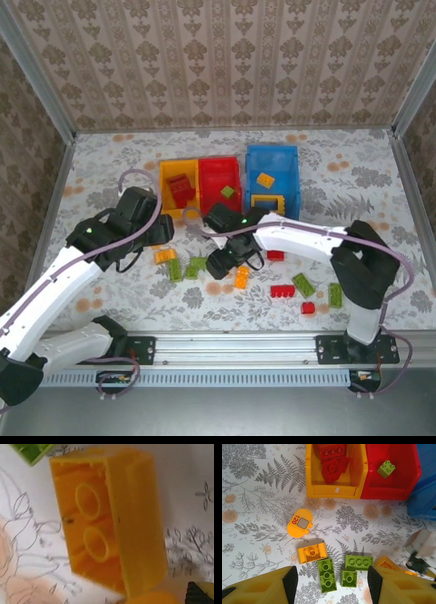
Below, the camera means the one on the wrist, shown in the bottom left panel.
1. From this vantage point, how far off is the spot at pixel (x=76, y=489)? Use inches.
4.7 inches
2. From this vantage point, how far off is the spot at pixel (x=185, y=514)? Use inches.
5.4 inches
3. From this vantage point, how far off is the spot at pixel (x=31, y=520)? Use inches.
5.7 inches
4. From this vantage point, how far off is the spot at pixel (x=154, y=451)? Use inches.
5.1 inches
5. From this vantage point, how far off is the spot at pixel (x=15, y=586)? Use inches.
6.2 inches
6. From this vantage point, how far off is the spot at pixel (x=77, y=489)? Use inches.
4.4 inches
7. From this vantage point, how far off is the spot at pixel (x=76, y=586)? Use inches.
6.0 inches
